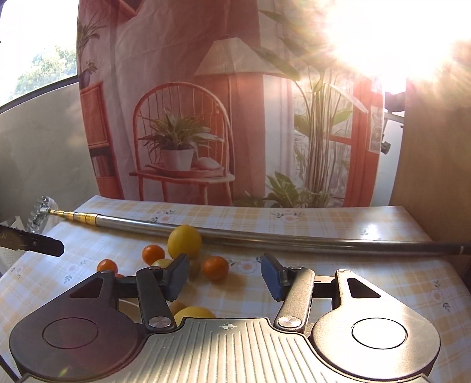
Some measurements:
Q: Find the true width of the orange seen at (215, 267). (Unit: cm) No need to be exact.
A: Around 4 centimeters across.
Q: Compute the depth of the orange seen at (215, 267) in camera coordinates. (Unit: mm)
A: The orange seen at (215, 267) sits about 300 millimeters away.
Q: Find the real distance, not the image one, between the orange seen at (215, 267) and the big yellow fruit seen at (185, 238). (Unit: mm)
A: Looks like 65 millimeters.
